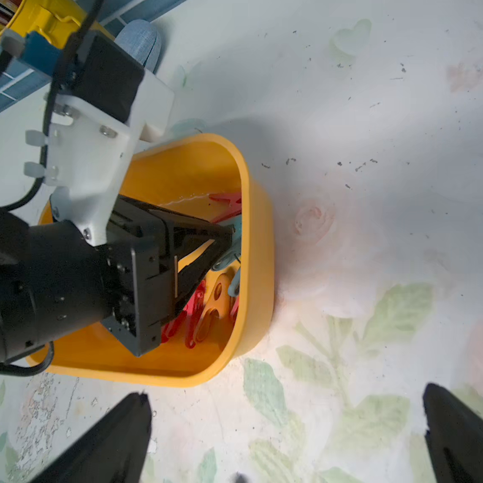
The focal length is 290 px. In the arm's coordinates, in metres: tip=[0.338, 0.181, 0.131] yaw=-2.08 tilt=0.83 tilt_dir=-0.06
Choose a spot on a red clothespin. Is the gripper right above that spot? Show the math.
Red clothespin: pixel (231, 199)
Going straight down, the gripper lands at: (354, 360)
Gap right in the picture ≈ -0.100 m
Gap up in the picture ≈ 0.123 m
Picture right, in the arm's axes = (cos(yaw), sin(yaw)) = (cos(-2.08), sin(-2.08)) = (-0.487, -0.873)
Picture up, in the arm's axes = (-sin(yaw), cos(yaw)) = (0.873, -0.487)
Move = gap right · picture right + gap up · picture up = -0.100 · (-0.487, -0.873) + 0.123 · (0.873, -0.487) = (0.156, 0.027) m
Target = tip + move = (0.338, 0.181) + (0.156, 0.027) = (0.494, 0.208) m
Distance to move = √(0.156² + 0.027²) = 0.158 m
Lined up (within 0.02 m)? 0.158 ≥ 0.02, so no
